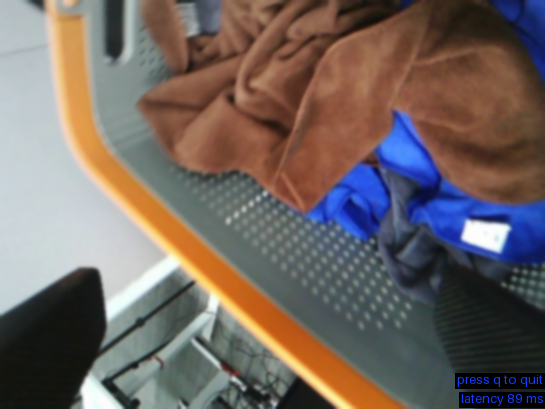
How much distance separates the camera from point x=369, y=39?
Somewhere near 26.1 cm.
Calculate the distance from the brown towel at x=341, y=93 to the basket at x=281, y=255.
About 14.1 cm, straight-line.
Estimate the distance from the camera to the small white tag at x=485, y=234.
Approximately 29.3 cm.
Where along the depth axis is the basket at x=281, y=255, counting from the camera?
35.1 cm or so.
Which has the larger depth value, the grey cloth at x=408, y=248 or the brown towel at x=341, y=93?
The grey cloth, it's more distant.
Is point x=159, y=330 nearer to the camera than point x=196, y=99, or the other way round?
Point x=196, y=99 is closer.
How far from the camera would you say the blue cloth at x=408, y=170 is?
The depth is 32.5 cm.
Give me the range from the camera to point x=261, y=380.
It's 246.4 cm away.
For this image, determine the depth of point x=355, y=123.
Approximately 31.3 cm.
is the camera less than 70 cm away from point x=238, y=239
Yes.
